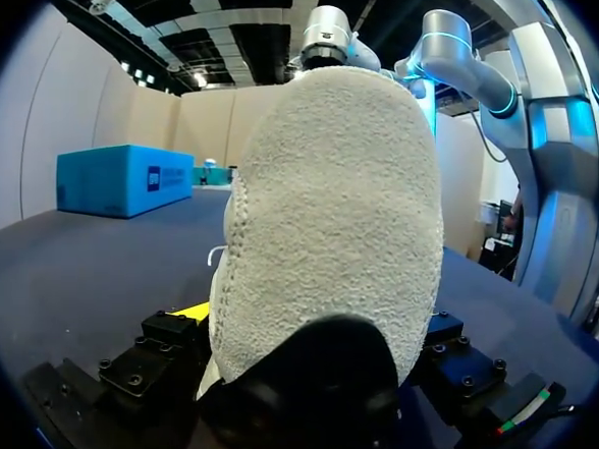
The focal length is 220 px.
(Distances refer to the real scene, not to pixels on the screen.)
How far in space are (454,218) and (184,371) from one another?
9.502 feet

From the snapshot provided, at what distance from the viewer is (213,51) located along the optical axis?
342.9 cm

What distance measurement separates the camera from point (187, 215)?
16.11 inches

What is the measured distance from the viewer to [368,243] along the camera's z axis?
4.8cm

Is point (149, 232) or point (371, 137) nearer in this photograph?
point (371, 137)

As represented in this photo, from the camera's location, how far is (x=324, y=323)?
4.5cm

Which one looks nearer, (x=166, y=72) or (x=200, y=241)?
(x=200, y=241)

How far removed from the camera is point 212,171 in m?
1.726

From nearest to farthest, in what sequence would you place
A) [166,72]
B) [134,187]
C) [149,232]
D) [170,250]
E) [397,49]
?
[170,250] → [149,232] → [134,187] → [397,49] → [166,72]

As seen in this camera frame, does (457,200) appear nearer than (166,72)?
Yes

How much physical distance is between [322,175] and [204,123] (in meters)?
2.771

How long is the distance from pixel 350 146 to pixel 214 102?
9.192 ft

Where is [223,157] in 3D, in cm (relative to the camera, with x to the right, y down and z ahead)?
(-88.7, -78.1, 232.1)

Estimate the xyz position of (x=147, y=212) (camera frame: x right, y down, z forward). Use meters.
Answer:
(-0.336, -0.026, 0.389)

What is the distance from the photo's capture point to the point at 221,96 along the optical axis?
2.164m

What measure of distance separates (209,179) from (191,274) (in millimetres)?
1750

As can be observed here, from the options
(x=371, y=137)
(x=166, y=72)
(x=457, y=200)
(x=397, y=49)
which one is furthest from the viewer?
(x=166, y=72)

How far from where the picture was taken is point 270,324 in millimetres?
48

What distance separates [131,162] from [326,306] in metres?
0.432

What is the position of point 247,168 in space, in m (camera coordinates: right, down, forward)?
(-0.014, -0.014, 0.053)

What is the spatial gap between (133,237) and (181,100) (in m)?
2.881

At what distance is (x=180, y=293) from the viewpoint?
150mm

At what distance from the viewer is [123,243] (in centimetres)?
21.3
